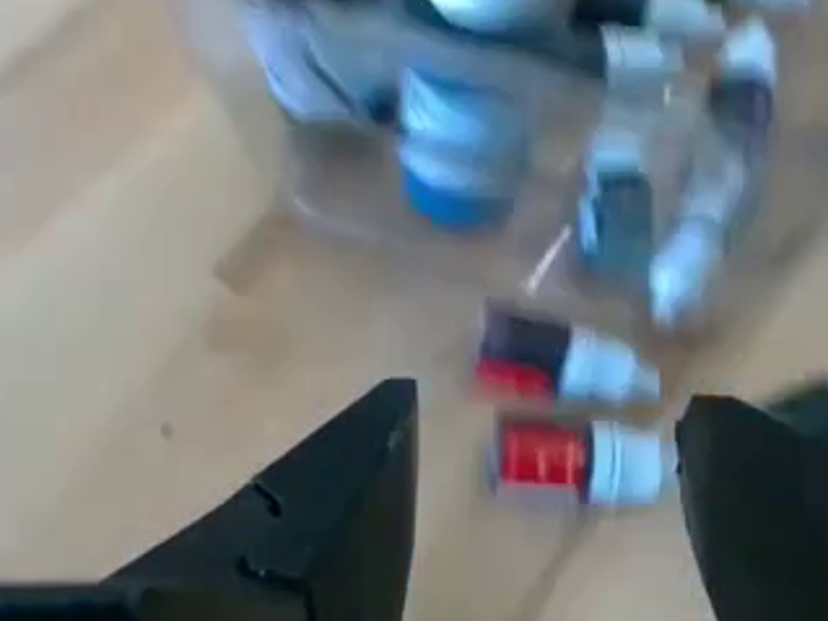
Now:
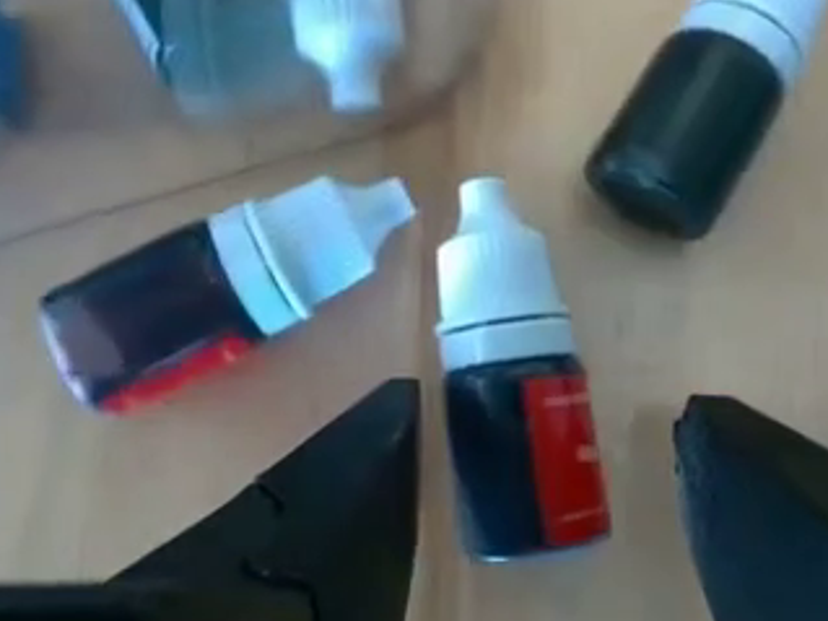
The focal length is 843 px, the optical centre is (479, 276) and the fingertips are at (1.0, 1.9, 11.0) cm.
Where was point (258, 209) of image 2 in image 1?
[595, 335]
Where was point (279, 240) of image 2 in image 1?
[601, 356]
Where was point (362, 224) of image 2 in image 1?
[634, 376]
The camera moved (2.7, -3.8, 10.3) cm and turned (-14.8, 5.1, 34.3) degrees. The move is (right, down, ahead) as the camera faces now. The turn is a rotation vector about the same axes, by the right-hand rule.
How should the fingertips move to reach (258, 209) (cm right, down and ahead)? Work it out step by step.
Match in image 1: (595, 335)
Lens distortion: small
With the camera's turn undone = (595, 335) rotated by (14.8, -5.1, -34.3) degrees = (474, 73)
Shift in x = 474 - 258 = 216 px
Pixels from centre = 474 - 479 = -5 px
Depth = (focal length * move right - pixels from centre * move ahead) / shift = (843 * 2.7 - (-5) * 10.3) / 216 = (2276.1 - (-51.5)) / 216 = 2327.6 / 216 = 10.8 cm
Right of the camera = (x - centre x) * depth / focal length = (258 - 479) * 10.8 / 843 = -2.8 cm
Down from the camera = (y - centre y) * depth / focal length = (209 - 276) * 10.8 / 843 = -0.9 cm
Offset = (right, down, depth) - fingertips = (-2.8, -0.9, 10.8) - (1.0, 1.9, 11.0) = (-3.8, -2.8, -0.2) cm
Is that point where the fingertips would close? no
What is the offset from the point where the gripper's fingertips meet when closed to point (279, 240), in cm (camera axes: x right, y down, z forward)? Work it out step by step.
Match in image 1: (601, 356)
Lens distortion: small
With the camera's turn undone = (601, 356) rotated by (14.8, -5.1, -34.3) degrees = (491, 88)
Shift in x = 491 - 279 = 212 px
Pixels from centre = 491 - 479 = 12 px
Depth = (focal length * move right - pixels from centre * move ahead) / shift = (843 * 2.7 - 12 * 10.3) / 212 = (2276.1 - 123.6) / 212 = 2152.5 / 212 = 10.2 cm
Right of the camera = (x - centre x) * depth / focal length = (279 - 479) * 10.2 / 843 = -2.4 cm
Down from the camera = (y - centre y) * depth / focal length = (240 - 276) * 10.2 / 843 = -0.4 cm
Offset = (right, down, depth) - fingertips = (-2.4, -0.4, 10.2) - (1.0, 1.9, 11.0) = (-3.4, -2.3, -0.8) cm
Is that point where the fingertips would close? no
